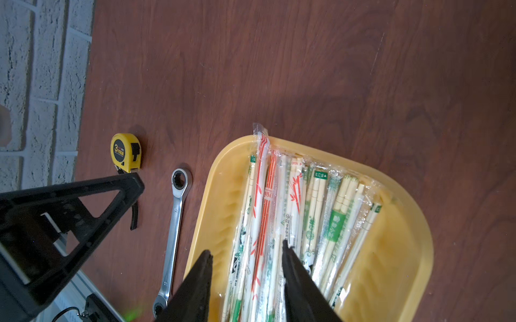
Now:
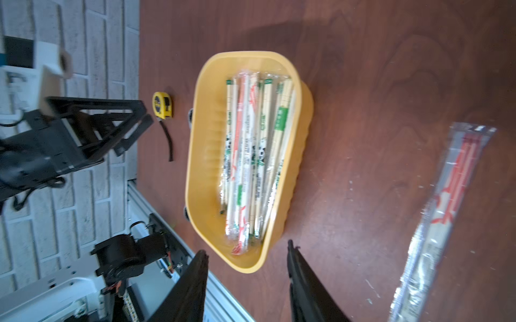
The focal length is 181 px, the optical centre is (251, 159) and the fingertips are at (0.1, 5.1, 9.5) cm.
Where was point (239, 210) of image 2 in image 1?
out of view
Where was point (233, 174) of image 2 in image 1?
[256, 290]
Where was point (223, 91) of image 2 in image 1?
[242, 167]
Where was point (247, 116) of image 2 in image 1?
[285, 215]
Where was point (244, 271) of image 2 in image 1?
out of view
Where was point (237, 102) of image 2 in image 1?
[265, 187]
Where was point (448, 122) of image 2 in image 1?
out of view
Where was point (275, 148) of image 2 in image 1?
[325, 263]
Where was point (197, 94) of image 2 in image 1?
[212, 178]
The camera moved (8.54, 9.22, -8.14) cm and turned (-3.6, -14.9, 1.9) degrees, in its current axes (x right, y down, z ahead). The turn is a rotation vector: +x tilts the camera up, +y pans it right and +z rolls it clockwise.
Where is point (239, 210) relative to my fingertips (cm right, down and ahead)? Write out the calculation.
Same point in image 1: out of view, so can't triangulate
Estimated depth: about 27.1 cm
Right of the camera: about -1.8 cm
Down from the camera: about 7.2 cm
Offset = (right, down, depth) - fingertips = (-1.8, 7.2, 27.1) - (0.1, 5.1, 9.5) = (-1.9, 2.1, 17.6) cm
Between the fingers? no
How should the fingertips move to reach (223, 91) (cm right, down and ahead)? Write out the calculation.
Same point in image 1: (242, 167)
Lens distortion: small
Without the rotation = (242, 167) rotated by (3.6, 14.9, -1.9) degrees = (290, 155)
Parallax in x = 290 - 223 = 67 px
Pixels from centre = 290 - 251 = 39 px
Depth = (focal length * move right - pixels from centre * move ahead) / parallax = (181 * 8.54 - 39 * (-8.14)) / 67 = (1545.74 - (-317.46)) / 67 = 1863.2 / 67 = 27.8 cm
Right of the camera: about -4.4 cm
Down from the camera: about -9.7 cm
Offset = (right, down, depth) - fingertips = (-4.4, -9.7, 27.8) - (0.1, 5.1, 9.5) = (-4.5, -14.8, 18.3) cm
Between the fingers? no
